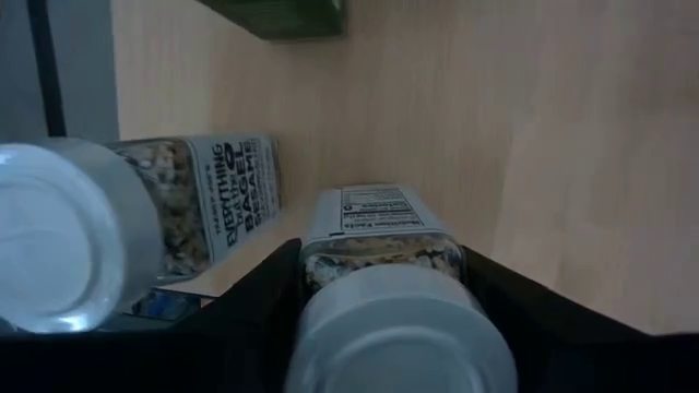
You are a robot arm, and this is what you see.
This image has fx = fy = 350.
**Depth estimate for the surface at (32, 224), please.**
7.5 cm

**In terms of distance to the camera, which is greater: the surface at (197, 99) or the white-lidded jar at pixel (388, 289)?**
the surface at (197, 99)

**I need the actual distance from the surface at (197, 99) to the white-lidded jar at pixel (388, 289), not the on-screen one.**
15.6 cm

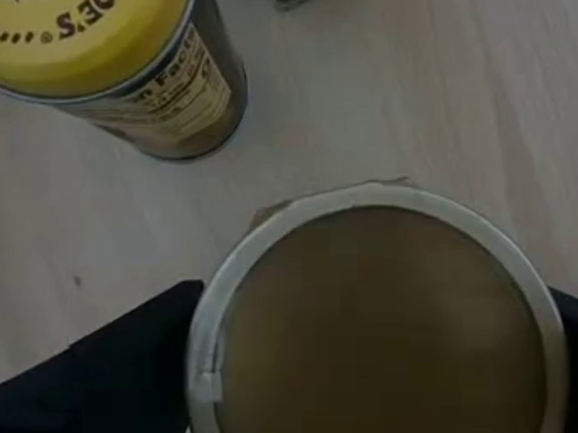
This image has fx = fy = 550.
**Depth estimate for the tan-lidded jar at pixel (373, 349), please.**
8.0 cm

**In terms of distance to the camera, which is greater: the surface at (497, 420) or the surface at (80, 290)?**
the surface at (80, 290)

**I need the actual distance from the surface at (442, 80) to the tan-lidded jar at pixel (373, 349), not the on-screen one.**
13.9 cm

